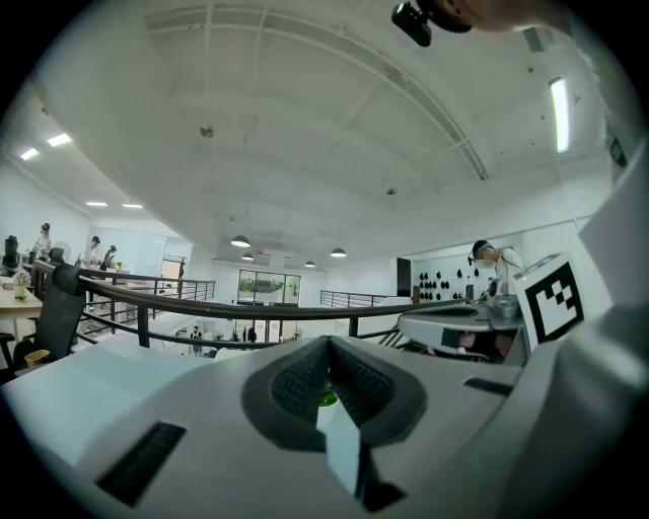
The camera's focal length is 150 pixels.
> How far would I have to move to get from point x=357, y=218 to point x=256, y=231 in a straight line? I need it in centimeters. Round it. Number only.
394
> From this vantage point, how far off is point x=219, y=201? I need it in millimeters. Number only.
3916
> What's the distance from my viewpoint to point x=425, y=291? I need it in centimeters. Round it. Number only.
487
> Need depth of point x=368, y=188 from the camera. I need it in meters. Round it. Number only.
3.48
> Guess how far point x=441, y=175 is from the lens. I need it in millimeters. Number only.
2611
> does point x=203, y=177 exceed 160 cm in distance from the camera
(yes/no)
yes
